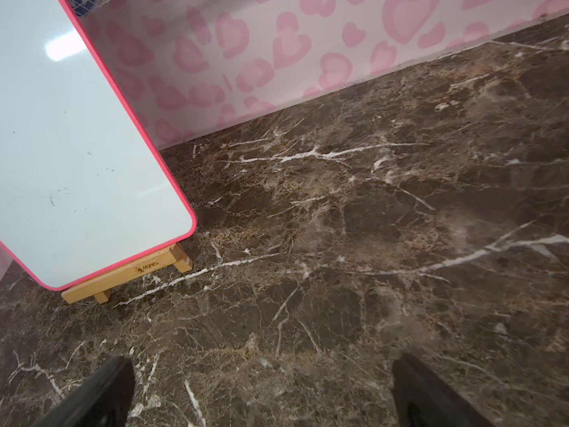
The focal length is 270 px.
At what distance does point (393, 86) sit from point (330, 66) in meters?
0.116

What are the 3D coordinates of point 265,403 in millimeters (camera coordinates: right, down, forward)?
(-20, 172, 257)

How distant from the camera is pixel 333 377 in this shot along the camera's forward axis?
9.90 inches

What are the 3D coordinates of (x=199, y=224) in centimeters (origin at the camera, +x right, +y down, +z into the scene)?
(-13.7, 1.7, 41.4)

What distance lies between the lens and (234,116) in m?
0.553

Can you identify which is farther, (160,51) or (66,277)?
(160,51)

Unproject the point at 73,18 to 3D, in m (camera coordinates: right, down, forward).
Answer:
(-0.198, -0.170, 0.234)

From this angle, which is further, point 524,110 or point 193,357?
point 524,110

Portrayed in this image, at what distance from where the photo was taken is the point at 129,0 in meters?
0.406

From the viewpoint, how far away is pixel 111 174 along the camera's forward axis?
29.9 cm

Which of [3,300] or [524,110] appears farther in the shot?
[3,300]

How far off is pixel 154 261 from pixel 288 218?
18.4 centimetres

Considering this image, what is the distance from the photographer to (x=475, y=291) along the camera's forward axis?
0.253m

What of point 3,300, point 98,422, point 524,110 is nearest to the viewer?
point 98,422

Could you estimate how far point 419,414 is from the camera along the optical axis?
0.270 ft

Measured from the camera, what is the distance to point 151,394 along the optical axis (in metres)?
0.298

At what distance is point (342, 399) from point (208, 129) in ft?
1.639

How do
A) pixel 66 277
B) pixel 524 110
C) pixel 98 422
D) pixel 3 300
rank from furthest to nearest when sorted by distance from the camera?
pixel 3 300, pixel 66 277, pixel 524 110, pixel 98 422

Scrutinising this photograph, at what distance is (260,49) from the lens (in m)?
0.457

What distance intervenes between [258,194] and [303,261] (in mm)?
130

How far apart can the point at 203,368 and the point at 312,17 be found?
1.581 feet

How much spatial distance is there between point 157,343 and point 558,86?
55.1cm

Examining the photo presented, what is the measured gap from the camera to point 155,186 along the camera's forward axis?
1.009ft
